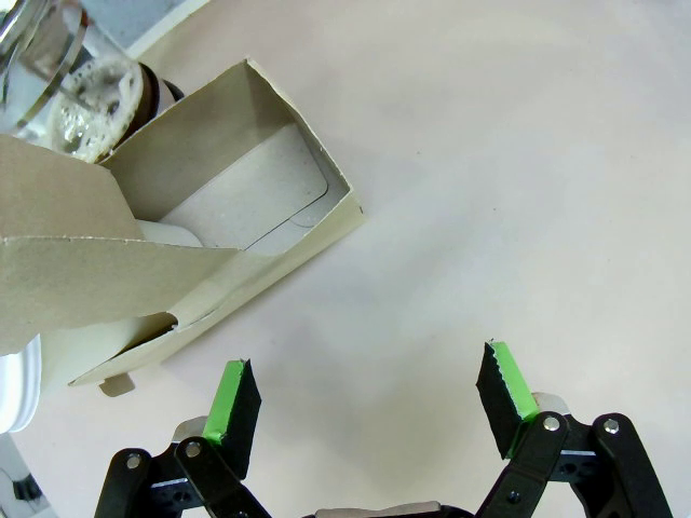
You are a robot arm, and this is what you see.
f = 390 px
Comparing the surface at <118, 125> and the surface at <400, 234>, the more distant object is the surface at <400, 234>.
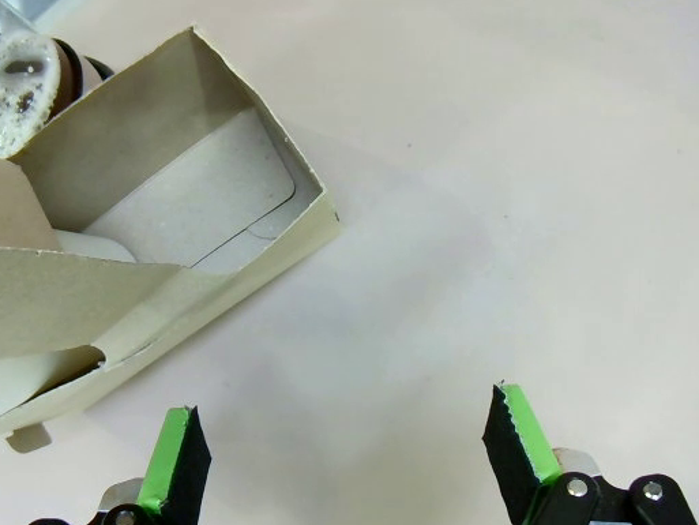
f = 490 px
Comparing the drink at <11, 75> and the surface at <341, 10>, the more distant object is the surface at <341, 10>.
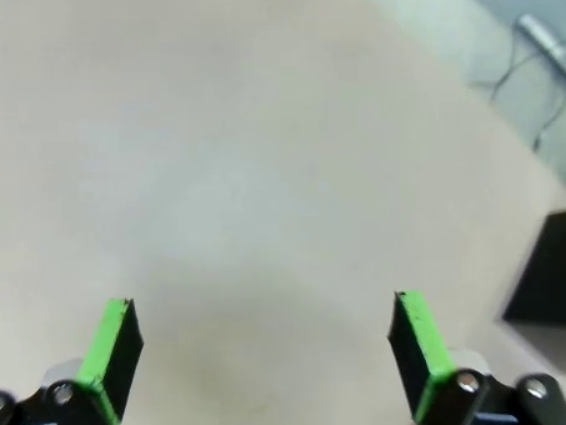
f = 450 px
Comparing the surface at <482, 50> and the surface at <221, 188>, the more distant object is the surface at <482, 50>.
